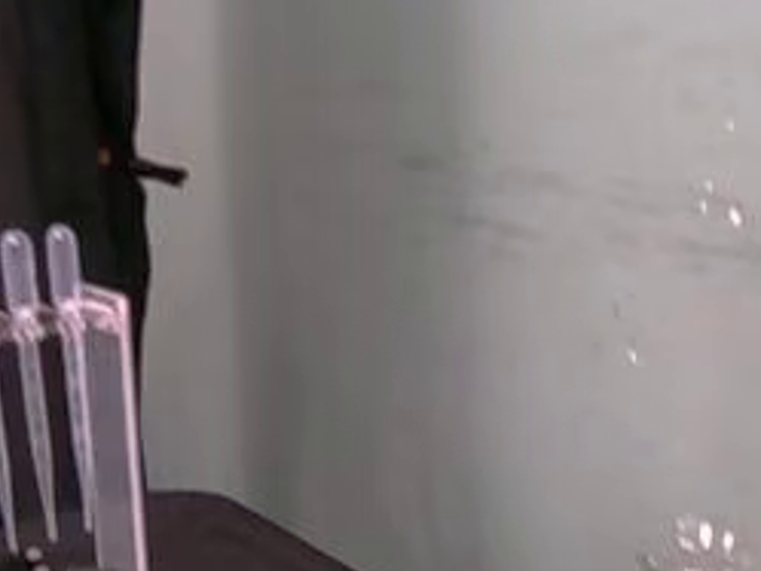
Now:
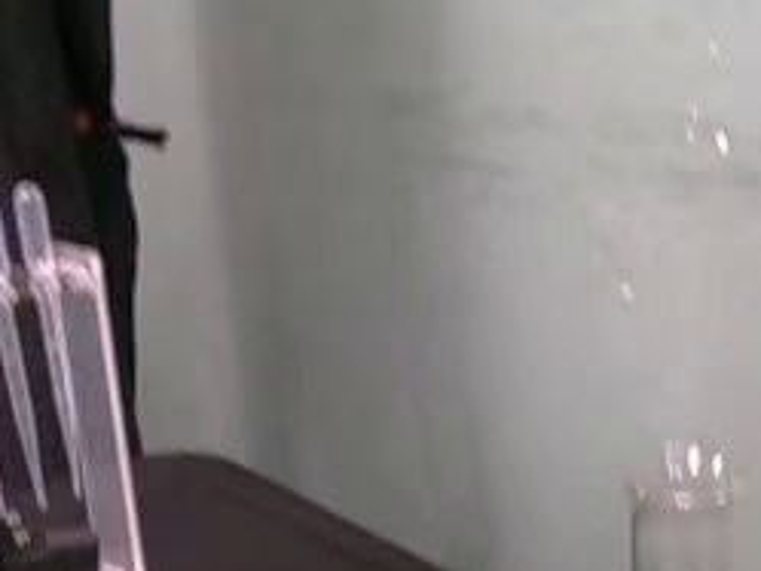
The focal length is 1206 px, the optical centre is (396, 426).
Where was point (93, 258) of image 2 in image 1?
[120, 299]
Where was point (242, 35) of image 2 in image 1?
[266, 81]
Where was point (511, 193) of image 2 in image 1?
[524, 253]
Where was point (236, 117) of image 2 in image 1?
[255, 161]
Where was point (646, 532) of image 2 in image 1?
out of view
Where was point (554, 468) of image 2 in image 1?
[552, 525]
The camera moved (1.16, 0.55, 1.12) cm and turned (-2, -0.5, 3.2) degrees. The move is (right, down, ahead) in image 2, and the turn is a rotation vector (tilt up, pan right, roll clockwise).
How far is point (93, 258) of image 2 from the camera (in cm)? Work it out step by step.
In image 1: (120, 299)
Lens distortion: small
With the camera's turn undone = (120, 299) rotated by (2, 0.5, -3.2) degrees = (122, 272)
Parallax in x = 122 − 93 = 29 px
Pixels from centre = 122 − 396 = -274 px
Depth = (focal length × move right − pixels from centre × move ahead) / parallax = (1206 × 1.16 − (-274) × 1.12) / 29 = (1398.96 − (-306.88)) / 29 = 1705.84 / 29 = 58.8 cm
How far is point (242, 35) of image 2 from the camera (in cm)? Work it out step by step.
In image 1: (266, 81)
Lens distortion: small
With the camera's turn undone = (266, 81) rotated by (2, 0.5, -3.2) degrees = (255, 43)
Parallax in x = 255 − 242 = 13 px
Pixels from centre = 255 − 396 = -141 px
Depth = (focal length × move right − pixels from centre × move ahead) / parallax = (1206 × 1.16 − (-141) × 1.12) / 13 = (1398.96 − (-157.92)) / 13 = 1556.88 / 13 = 119.8 cm
